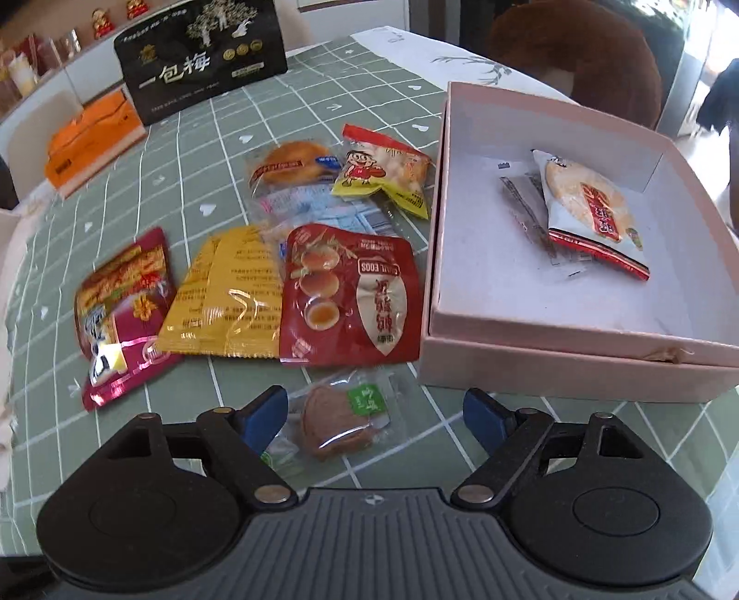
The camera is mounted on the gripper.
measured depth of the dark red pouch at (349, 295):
17cm
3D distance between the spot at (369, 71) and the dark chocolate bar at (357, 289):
not in view
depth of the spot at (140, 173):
30cm
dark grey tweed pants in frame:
no
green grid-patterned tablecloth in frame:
yes
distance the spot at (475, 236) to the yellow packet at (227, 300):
16cm
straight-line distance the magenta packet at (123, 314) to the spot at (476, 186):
27cm
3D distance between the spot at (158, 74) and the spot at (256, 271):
43cm
